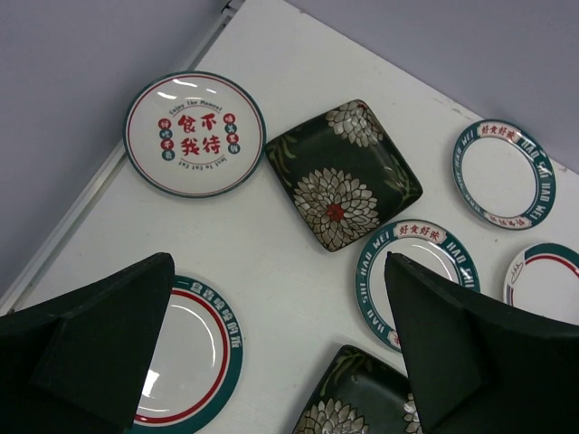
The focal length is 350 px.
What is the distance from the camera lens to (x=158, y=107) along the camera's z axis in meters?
0.51

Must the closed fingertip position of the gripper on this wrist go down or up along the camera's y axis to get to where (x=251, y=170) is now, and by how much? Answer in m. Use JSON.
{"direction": "up", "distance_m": 0.090}

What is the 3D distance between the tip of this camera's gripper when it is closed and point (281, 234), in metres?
0.36

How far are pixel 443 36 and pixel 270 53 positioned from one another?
27.5 cm

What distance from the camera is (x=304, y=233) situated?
1.701 feet

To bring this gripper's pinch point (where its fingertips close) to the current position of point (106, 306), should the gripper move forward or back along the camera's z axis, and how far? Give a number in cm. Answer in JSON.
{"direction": "back", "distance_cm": 5.3}

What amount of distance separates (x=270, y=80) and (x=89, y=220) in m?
0.34

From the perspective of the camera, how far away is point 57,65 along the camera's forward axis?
0.36 meters

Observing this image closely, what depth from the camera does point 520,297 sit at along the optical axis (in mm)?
560

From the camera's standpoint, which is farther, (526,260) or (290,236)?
(526,260)

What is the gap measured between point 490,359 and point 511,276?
0.58m

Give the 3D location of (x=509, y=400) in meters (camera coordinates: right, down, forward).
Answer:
(0.042, 0.035, 0.068)

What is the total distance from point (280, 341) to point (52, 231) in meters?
0.34

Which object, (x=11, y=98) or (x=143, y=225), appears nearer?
(x=11, y=98)

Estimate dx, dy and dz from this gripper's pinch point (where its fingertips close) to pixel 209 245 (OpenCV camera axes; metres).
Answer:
(-0.108, 0.016, 0.339)

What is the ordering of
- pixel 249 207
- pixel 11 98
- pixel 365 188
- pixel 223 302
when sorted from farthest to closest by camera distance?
pixel 365 188, pixel 249 207, pixel 223 302, pixel 11 98

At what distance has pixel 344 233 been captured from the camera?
51.3cm

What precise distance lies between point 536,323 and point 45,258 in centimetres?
53.1

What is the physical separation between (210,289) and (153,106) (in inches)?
10.89

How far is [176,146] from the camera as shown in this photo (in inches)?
20.01

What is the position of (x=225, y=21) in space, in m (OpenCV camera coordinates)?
(-0.112, -0.338, 0.590)

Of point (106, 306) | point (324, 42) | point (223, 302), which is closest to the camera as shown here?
point (106, 306)

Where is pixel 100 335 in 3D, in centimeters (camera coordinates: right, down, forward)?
(-5.1, 3.0, 9.3)

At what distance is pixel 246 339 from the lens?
1.538 ft

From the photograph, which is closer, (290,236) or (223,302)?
(223,302)

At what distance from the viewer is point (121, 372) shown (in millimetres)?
105

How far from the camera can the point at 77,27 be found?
355 mm
